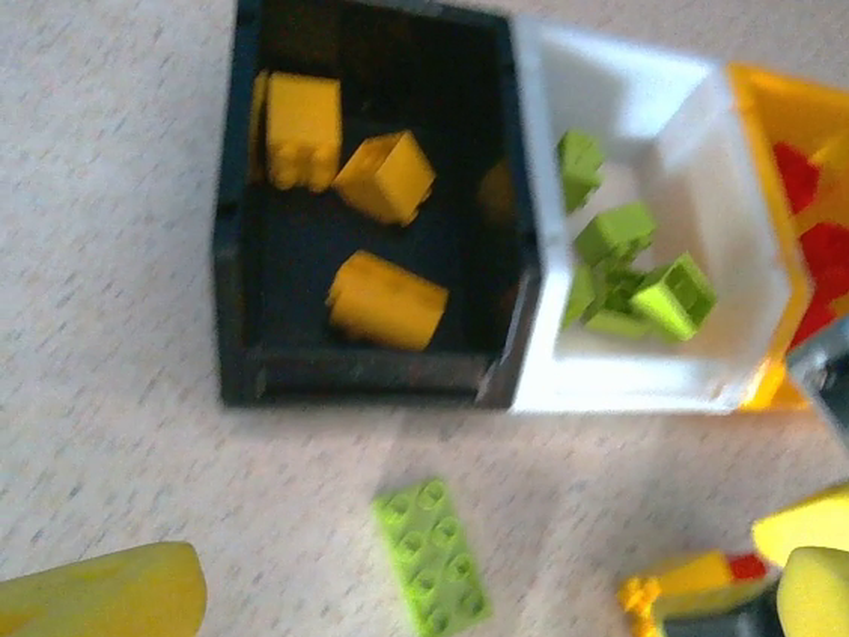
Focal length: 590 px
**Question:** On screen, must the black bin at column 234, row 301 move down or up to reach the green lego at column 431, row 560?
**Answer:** Down

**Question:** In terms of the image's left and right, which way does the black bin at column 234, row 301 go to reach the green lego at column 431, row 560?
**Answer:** Right

